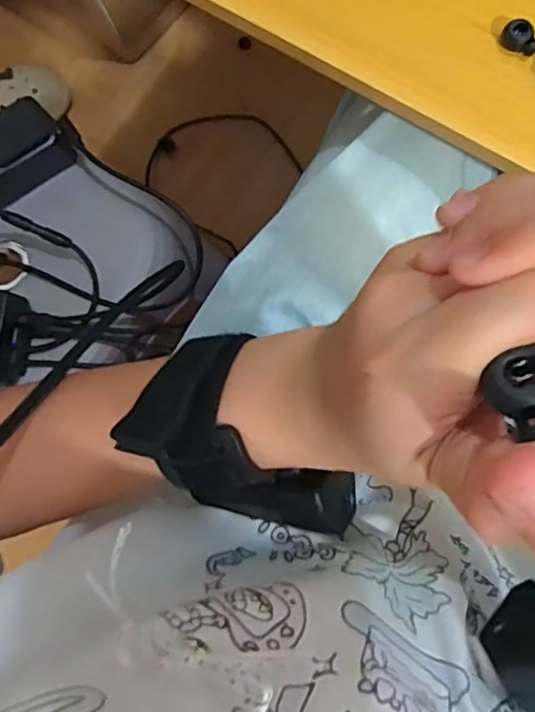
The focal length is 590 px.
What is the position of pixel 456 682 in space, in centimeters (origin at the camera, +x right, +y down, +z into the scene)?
(6.6, 11.1, 21.8)

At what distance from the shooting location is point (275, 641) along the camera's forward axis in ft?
0.682

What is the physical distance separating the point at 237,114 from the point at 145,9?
0.662 ft

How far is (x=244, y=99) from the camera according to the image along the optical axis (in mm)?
869

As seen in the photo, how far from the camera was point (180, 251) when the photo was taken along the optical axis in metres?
0.555

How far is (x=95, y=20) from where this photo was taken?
802 mm

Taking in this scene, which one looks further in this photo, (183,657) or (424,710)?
(424,710)

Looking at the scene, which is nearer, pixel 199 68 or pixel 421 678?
pixel 421 678

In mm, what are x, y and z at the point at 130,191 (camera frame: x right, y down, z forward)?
(-129, -159, 560)

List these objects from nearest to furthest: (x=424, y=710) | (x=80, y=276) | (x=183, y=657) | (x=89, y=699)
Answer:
(x=89, y=699), (x=183, y=657), (x=424, y=710), (x=80, y=276)

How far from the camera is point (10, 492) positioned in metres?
0.248

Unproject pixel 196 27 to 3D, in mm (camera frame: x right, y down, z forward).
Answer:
(-110, -511, 868)

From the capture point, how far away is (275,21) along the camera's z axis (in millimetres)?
339

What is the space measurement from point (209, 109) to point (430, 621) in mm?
821

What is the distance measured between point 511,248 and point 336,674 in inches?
5.95

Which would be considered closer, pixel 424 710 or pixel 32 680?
pixel 32 680

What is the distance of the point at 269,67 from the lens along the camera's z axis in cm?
84.5

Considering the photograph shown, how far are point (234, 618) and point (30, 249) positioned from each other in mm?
452

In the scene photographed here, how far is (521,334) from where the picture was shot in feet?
0.405

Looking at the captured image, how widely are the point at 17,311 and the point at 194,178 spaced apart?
1.403ft

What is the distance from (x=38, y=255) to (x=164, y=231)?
0.118 metres

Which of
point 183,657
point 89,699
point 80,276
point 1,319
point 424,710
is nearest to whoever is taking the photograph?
point 89,699

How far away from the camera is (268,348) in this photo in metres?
0.223
